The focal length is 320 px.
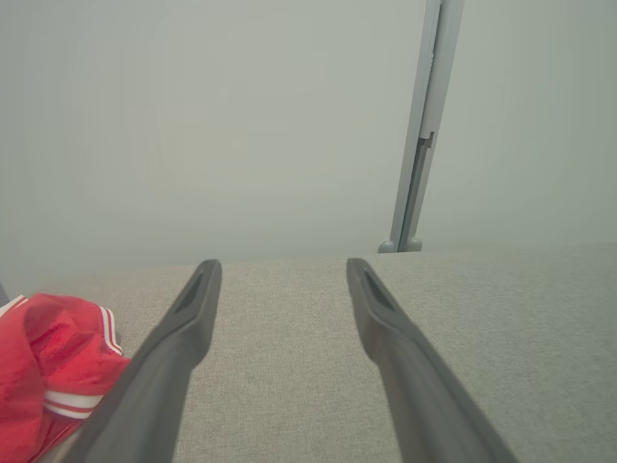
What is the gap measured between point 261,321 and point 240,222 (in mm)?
423

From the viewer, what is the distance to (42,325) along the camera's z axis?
0.685ft

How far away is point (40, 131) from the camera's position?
57.1 cm

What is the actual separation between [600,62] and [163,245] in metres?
1.06

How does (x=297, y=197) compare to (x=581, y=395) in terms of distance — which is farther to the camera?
(x=297, y=197)

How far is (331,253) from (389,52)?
45.2cm

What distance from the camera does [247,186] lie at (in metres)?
0.70

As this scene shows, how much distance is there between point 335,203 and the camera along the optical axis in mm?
755

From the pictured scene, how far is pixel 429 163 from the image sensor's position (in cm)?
75.8

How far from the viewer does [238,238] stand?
746mm

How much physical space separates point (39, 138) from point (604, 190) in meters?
1.34

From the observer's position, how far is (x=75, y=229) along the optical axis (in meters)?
0.66

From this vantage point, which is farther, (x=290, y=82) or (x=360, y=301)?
(x=290, y=82)

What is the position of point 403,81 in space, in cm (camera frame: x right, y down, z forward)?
(19.3, -30.6, 66.7)

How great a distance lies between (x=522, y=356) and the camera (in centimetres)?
30.0

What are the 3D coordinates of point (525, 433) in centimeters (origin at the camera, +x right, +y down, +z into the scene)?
(16.5, 15.3, 23.4)
